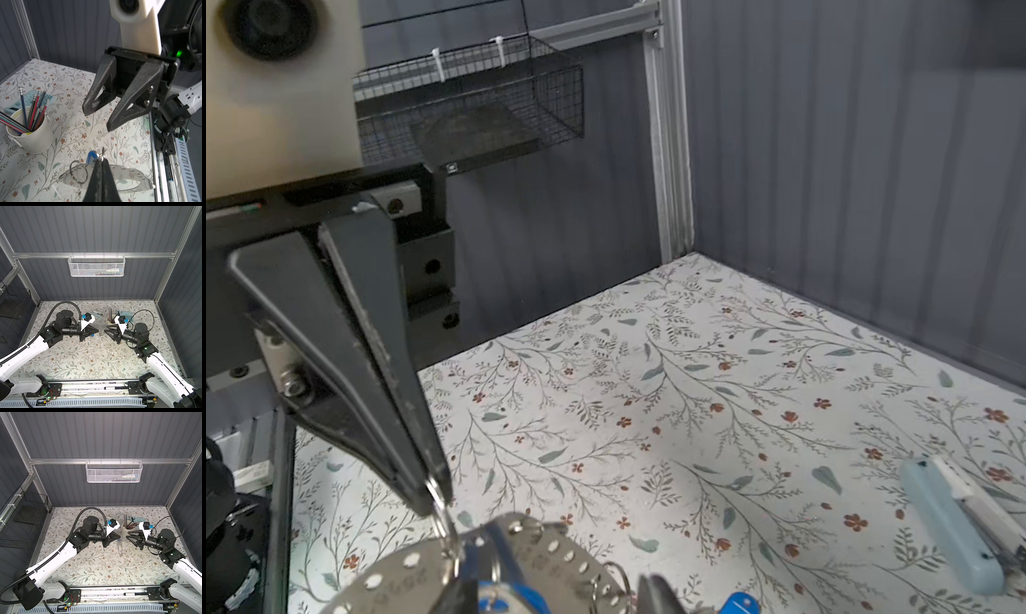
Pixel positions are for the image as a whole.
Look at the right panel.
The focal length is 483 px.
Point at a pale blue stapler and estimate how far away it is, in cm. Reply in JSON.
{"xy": [967, 531], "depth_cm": 35.1}
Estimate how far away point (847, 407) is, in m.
0.51
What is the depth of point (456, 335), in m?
0.20
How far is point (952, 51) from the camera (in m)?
0.46
